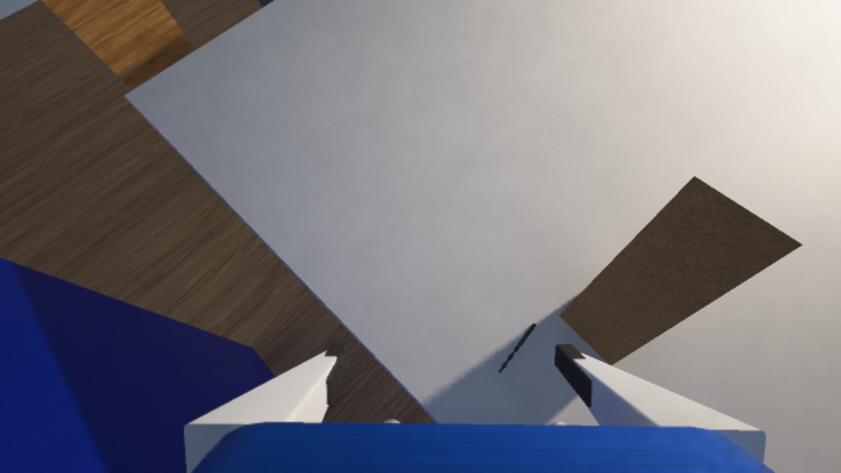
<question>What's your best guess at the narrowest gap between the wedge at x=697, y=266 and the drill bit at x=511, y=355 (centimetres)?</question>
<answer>2.5</answer>
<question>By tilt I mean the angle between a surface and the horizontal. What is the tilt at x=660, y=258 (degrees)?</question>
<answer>71</answer>
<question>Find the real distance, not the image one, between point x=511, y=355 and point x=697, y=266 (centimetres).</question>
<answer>16.7</answer>
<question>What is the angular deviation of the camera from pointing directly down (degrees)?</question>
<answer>29</answer>
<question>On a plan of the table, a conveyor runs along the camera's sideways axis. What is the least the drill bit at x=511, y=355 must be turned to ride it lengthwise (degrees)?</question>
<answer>49</answer>
